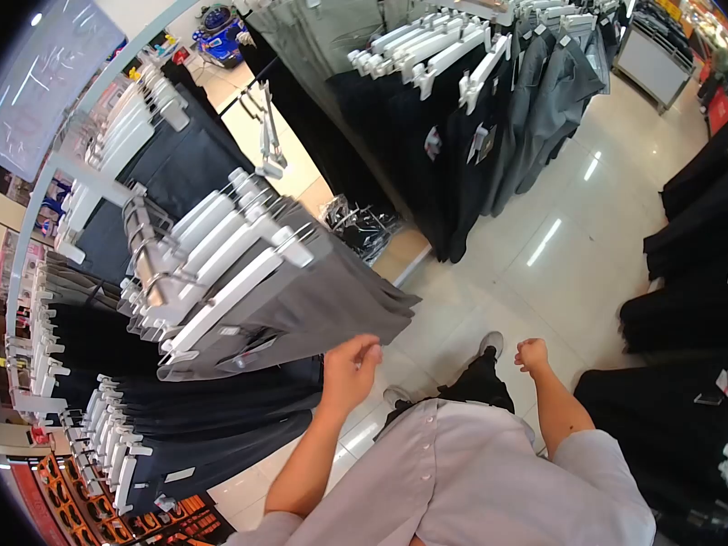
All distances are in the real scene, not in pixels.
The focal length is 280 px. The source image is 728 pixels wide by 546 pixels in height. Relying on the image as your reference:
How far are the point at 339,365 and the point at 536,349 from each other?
43.2cm

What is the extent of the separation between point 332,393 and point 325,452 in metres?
0.096

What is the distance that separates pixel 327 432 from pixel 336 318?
10.70 inches

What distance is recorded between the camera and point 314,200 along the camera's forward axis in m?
1.506

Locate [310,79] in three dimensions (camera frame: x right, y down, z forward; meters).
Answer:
(-0.117, -0.403, 0.476)

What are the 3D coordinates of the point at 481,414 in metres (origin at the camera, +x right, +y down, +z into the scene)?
(0.191, 0.235, 0.392)

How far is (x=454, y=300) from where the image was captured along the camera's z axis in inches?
52.83

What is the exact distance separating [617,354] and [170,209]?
6.284 ft

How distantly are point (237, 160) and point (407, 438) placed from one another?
0.559 m

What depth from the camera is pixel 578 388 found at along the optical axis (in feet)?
3.449

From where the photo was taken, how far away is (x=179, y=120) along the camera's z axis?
11.44 inches

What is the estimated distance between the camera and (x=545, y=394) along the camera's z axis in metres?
0.399

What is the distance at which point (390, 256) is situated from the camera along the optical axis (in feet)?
4.694

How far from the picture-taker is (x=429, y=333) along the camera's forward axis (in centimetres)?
132.2

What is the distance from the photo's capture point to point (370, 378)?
1.159ft

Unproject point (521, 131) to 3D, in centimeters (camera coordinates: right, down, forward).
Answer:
(50.0, -45.8, 70.9)

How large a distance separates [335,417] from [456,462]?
0.555 ft

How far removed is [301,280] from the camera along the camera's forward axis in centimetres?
37.1
